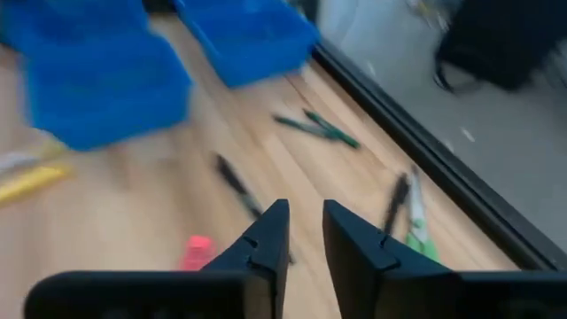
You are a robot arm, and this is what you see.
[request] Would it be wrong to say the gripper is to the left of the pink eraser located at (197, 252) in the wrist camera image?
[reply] yes
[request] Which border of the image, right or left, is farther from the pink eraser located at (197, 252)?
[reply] right
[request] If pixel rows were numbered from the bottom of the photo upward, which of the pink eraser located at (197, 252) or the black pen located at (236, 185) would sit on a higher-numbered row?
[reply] the black pen
